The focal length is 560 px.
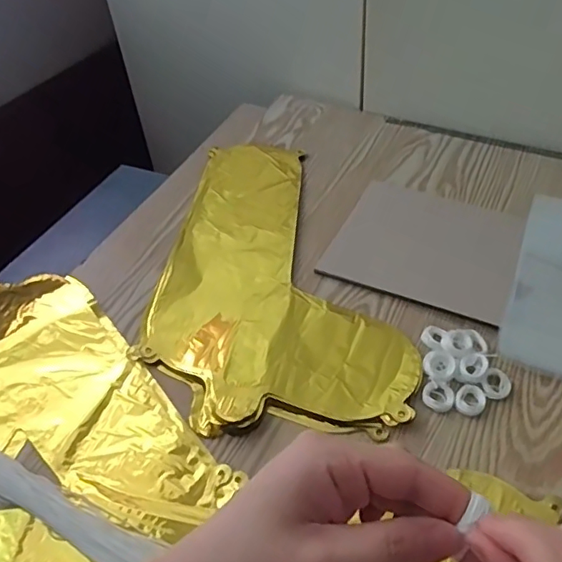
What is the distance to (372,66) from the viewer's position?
0.760 metres

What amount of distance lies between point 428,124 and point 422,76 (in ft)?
0.221

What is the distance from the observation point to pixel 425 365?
0.485 meters

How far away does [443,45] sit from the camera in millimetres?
741

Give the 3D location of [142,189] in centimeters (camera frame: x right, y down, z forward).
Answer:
(-19.0, -12.5, 76.9)

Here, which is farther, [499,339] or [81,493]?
[499,339]

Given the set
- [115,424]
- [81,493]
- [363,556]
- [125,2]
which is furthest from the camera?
[125,2]

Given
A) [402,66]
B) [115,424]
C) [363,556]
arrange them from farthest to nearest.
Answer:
[402,66] → [115,424] → [363,556]

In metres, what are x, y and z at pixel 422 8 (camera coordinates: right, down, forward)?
(0.180, -0.346, 0.711)

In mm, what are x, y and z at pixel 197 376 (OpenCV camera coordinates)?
(-74, 85, 496)

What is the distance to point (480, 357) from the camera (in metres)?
0.479

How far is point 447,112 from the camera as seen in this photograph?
79.0cm

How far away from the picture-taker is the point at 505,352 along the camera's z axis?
49.4 centimetres

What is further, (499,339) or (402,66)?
(402,66)

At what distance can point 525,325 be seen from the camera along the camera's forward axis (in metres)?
0.510

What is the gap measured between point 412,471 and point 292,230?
44.1 centimetres

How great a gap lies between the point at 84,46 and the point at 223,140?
0.641 meters

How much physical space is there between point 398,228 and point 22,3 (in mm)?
884

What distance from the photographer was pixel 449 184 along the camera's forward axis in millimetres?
684

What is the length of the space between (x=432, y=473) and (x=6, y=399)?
16.18 inches

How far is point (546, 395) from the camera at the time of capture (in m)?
0.467

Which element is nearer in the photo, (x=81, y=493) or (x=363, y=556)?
(x=363, y=556)

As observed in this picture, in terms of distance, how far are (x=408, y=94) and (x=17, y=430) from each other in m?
0.637
